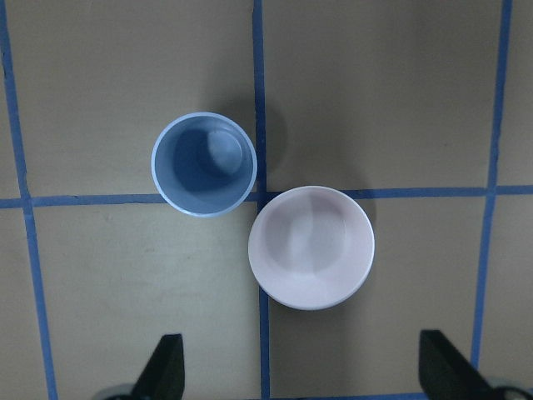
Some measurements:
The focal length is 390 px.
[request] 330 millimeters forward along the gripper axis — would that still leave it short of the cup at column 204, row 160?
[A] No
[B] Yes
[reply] A
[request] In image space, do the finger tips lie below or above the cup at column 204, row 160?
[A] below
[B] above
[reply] A
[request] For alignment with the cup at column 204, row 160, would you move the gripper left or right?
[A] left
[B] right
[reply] A
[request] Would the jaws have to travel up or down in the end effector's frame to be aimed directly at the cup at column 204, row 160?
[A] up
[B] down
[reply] A
